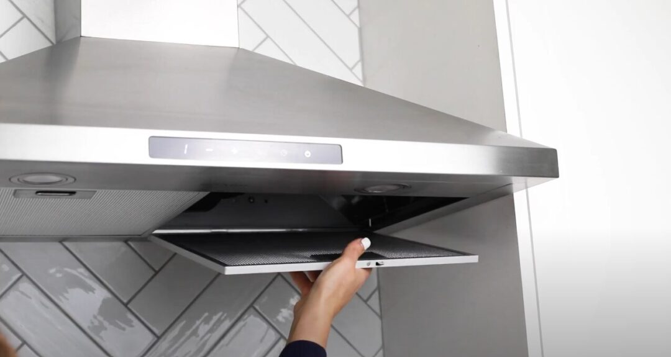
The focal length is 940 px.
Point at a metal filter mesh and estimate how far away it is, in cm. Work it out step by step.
Position in the image: (296, 248)
Edge pixels: (159, 237), (462, 253)
Size in the image = sqrt((462 - 159)^2 + (253 - 237)^2) = 303 px
Real size ≈ 39.4 cm
Distance from the camera = focal length * real size / size in the image = 940 * 39.4 / 303 = 122.2 cm
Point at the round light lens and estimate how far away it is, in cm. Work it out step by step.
Position in the image: (42, 179)
Edge pixels: (9, 179), (74, 179)
Size in the image = 74 - 9 = 65 px
Real size ≈ 6.8 cm
Distance from the camera = focal length * real size / size in the image = 940 * 6.8 / 65 = 98.3 cm
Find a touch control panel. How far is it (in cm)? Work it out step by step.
Position in the image: (243, 151)
Edge pixels: (149, 147), (341, 155)
Size in the image = sqrt((341 - 149)^2 + (155 - 147)^2) = 192 px
Real size ≈ 20.2 cm
Distance from the camera = focal length * real size / size in the image = 940 * 20.2 / 192 = 98.9 cm
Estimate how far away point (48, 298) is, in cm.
136.8
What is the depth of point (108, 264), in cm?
141.3
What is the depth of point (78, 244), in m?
1.40
